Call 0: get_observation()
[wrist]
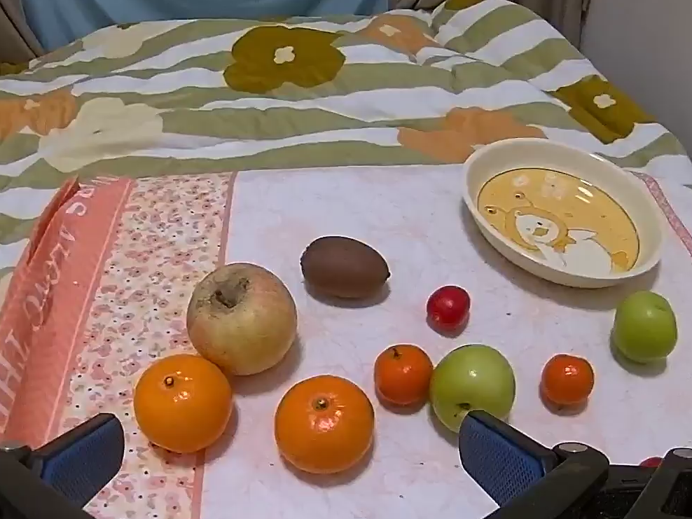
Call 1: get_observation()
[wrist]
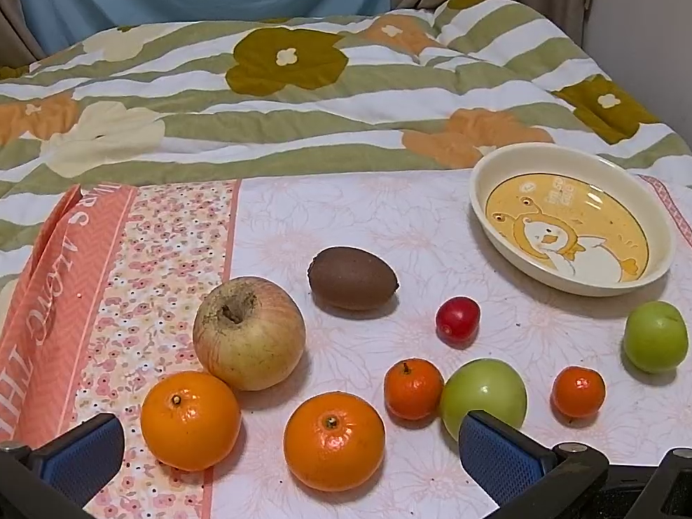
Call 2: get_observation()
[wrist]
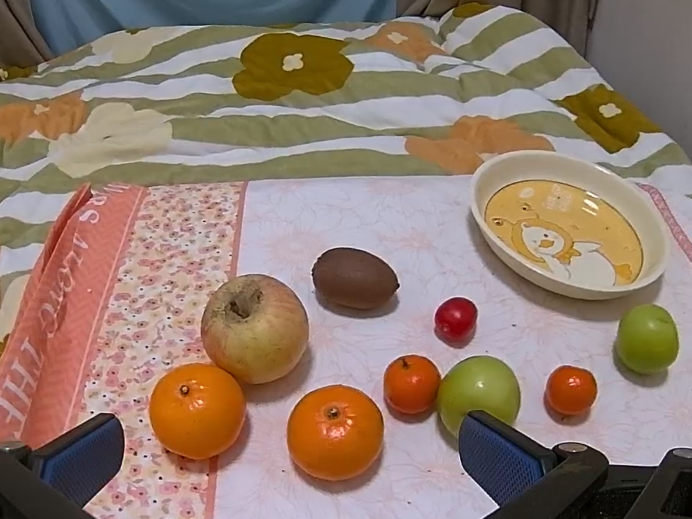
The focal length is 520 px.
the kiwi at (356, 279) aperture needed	6.7 centimeters
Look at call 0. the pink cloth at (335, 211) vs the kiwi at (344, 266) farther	the pink cloth
